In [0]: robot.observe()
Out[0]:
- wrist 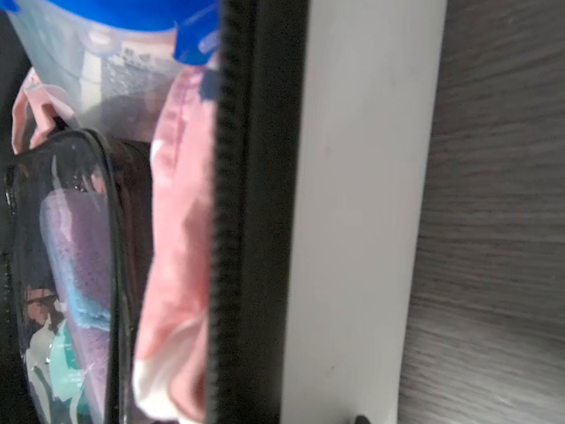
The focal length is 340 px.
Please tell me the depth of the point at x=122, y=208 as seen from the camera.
10.7 cm.

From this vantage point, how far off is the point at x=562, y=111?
9.9 cm.

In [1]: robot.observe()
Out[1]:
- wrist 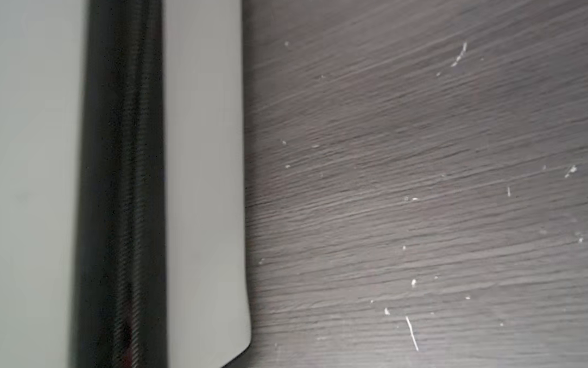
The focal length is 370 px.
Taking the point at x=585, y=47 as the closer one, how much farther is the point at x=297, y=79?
6.6 cm.

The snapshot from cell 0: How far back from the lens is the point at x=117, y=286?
10.5 cm.

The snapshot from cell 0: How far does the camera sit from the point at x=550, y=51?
10.2 cm.

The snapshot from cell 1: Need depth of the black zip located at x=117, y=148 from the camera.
13.1 cm.

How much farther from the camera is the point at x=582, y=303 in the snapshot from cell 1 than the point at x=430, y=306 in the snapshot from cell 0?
3.1 cm.

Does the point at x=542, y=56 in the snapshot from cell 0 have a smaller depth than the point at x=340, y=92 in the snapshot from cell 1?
Yes.

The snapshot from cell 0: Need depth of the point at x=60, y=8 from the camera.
10.7 cm.

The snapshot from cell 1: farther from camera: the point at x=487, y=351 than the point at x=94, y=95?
Yes.

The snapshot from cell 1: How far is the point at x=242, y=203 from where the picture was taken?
22.7 cm.

